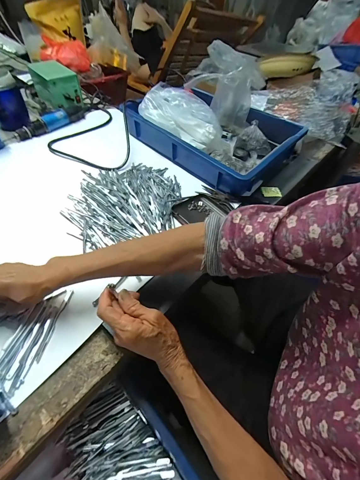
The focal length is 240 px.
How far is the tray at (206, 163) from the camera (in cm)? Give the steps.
Edges: (125, 105), (286, 159)
Physical span ≈ 45.1 cm
Span in the image = √((286 − 125)² + (159 − 105)²) = 170 px
Depth = focal length × physical span ÷ span in the image = 240 × 45.1 ÷ 170 = 63.7 cm
